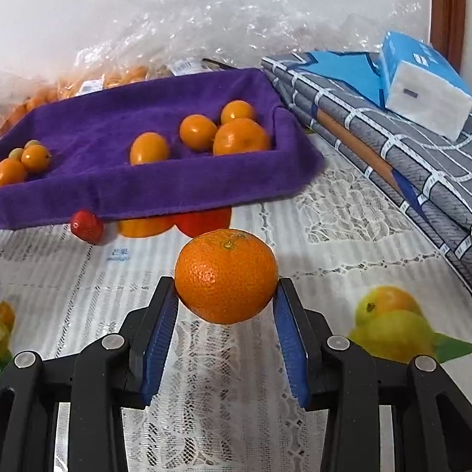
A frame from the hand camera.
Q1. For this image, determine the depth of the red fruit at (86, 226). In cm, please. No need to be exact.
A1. 19cm

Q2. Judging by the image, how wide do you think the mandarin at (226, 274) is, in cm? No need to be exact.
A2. 4cm

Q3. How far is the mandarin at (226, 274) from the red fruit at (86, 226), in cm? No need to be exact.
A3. 13cm

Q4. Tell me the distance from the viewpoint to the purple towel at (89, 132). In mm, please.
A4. 329mm

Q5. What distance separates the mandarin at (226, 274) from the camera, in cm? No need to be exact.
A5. 10cm

